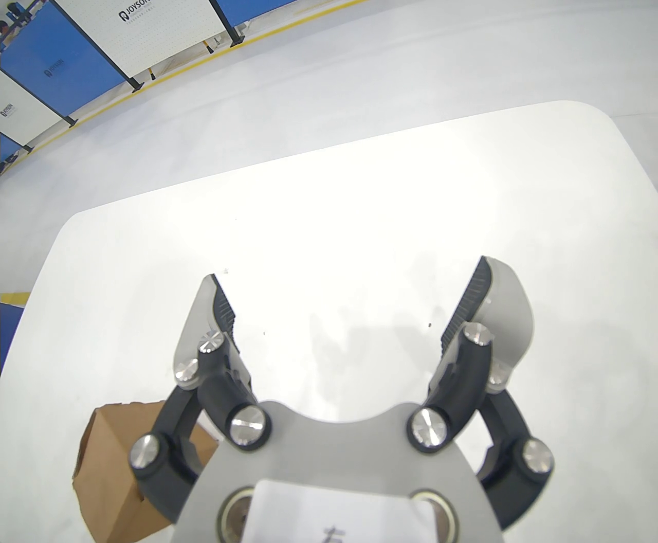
### Compute the depth of point (302, 186) in camera coordinates. I need it in cm. No need to be exact.
34 centimeters

### Ranking point (475, 215) and point (444, 146) by distance from the camera, which comes out farther?
point (444, 146)

### I'm trying to figure out if point (509, 20) or point (172, 467) is closer to the camera. Which?
point (172, 467)

### depth check: point (166, 322) beyond point (186, 154)? True or false?
false

### Could you work out the distance between point (172, 467) and point (186, 154)? I need it in cm. No need to be exact.
223 centimeters

### How much distance lies between point (475, 215) and point (509, 20), point to point? I need it in cm. No need to be exact.
205 centimeters

